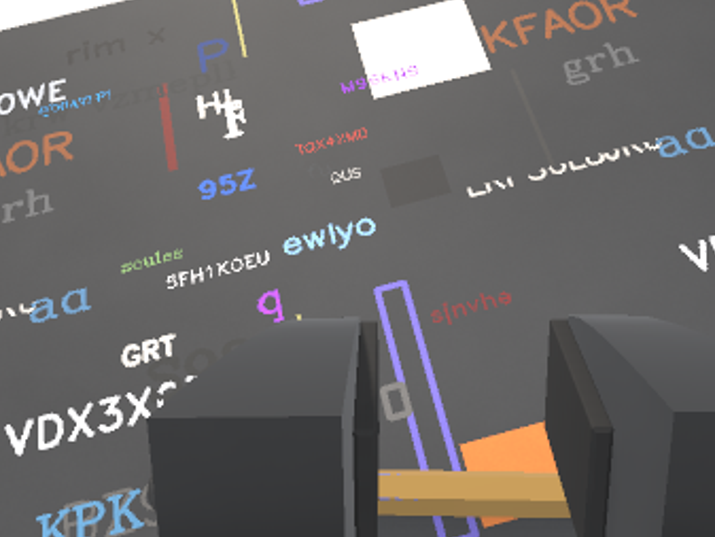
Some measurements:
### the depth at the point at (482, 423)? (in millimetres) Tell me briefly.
Maybe 189 millimeters.

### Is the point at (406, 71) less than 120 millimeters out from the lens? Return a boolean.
False

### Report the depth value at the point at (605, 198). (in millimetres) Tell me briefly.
Looks like 211 millimeters.

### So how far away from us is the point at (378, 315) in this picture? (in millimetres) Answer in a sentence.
It's about 205 millimeters away.

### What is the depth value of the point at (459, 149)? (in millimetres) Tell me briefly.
Approximately 224 millimeters.

